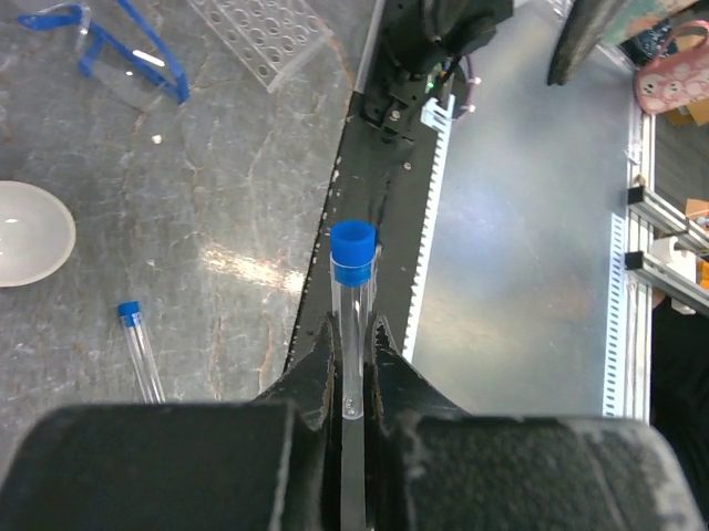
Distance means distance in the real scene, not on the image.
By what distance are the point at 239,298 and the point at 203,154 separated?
0.122m

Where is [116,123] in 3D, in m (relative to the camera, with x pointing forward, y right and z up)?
(0.324, -0.184, 0.109)

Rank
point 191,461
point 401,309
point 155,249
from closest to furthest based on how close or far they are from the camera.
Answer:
point 191,461
point 155,249
point 401,309

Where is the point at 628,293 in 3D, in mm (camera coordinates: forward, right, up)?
(662, 413, -41)

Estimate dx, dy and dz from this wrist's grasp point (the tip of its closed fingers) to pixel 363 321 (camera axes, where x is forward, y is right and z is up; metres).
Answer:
(-0.015, 0.003, 0.002)

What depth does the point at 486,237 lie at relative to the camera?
51.6 centimetres

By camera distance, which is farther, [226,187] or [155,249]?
[226,187]

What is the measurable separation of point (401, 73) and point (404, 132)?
0.206ft

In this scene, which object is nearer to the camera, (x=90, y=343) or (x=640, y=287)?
(x=90, y=343)

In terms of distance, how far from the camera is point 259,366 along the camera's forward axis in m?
0.357

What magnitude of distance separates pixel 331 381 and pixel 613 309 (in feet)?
2.179

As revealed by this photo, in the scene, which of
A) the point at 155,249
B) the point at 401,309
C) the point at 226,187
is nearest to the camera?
the point at 155,249

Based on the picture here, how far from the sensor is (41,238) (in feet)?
0.908

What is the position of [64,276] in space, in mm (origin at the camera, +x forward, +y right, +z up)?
(294, -203, -6)

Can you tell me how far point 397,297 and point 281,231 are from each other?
0.133 metres

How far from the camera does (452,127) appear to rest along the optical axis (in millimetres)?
511

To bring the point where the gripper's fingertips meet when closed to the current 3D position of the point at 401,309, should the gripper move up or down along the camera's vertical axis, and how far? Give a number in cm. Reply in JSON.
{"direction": "down", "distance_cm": 2.4}

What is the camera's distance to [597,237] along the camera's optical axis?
0.638 metres

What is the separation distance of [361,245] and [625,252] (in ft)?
2.267

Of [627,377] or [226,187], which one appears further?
[627,377]

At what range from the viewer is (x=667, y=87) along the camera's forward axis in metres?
0.723

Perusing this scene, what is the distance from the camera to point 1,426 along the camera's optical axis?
26.8 centimetres

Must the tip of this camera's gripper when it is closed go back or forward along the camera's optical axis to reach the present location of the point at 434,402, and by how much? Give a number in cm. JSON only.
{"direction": "back", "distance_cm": 11.5}

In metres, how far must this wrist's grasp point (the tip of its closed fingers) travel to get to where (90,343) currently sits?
0.239

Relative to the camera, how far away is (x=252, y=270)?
364 mm

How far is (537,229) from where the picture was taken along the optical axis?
56.7cm

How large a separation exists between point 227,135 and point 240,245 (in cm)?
9.5
